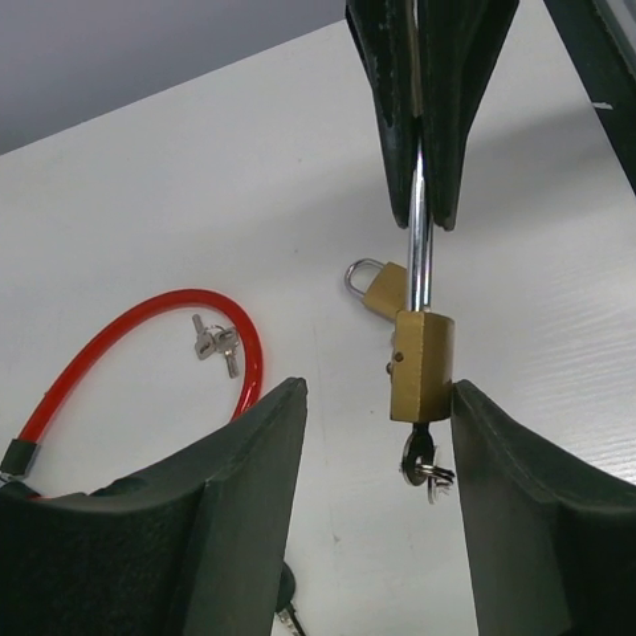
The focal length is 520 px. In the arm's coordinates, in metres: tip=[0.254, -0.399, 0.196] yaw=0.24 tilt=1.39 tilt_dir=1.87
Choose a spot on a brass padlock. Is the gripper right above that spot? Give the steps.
Brass padlock: pixel (422, 358)
Going straight down, the gripper lands at: (471, 497)
Offset right in the image ~ 0.019 m, after correcting for the viewing angle (in raw pixels, the point is left of the landing spot)
Offset up in the image ~ -0.003 m
Image right, in the arm's axes = (cos(yaw), sin(yaw)) = (cos(0.24), sin(0.24)) = (0.971, 0.238)
Image up, in the arm's axes = (-sin(yaw), cos(yaw)) = (-0.238, 0.971)
Move = offset right * image right + offset up * image up = 0.019 * (0.971, 0.238) + (-0.003) * (-0.238, 0.971) = (0.019, 0.002) m
Goal = tip + move = (0.254, -0.399) + (0.019, 0.002) = (0.273, -0.397) m
Length of the move = sqrt(0.019**2 + 0.002**2) = 0.019 m
Lined up (within 0.02 m)? 0.019 < 0.02, so yes
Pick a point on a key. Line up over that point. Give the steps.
Key: pixel (286, 615)
Going straight down, the gripper lands at: (471, 497)
Offset right in the image ~ -0.112 m
Offset up in the image ~ -0.060 m
Image right, in the arm's axes = (cos(yaw), sin(yaw)) = (cos(0.24), sin(0.24)) = (0.971, 0.238)
Image up, in the arm's axes = (-sin(yaw), cos(yaw)) = (-0.238, 0.971)
Move = offset right * image right + offset up * image up = -0.112 * (0.971, 0.238) + (-0.060) * (-0.238, 0.971) = (-0.094, -0.085) m
Goal = tip + move = (0.254, -0.399) + (-0.094, -0.085) = (0.160, -0.484) m
Length of the move = sqrt((-0.094)**2 + (-0.085)**2) = 0.127 m
Lined up before moving (within 0.02 m)? 0.127 >= 0.02, so no
